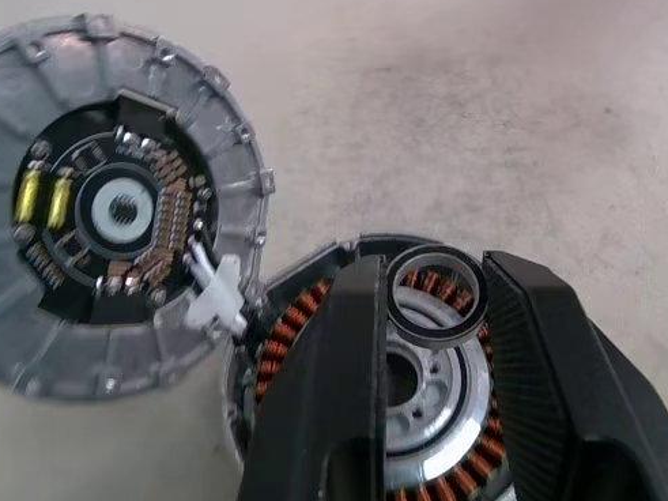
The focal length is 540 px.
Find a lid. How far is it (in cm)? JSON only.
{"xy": [94, 146], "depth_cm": 11.1}
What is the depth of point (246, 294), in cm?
13.7
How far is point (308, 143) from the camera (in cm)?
23.7
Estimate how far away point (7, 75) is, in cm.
9.8
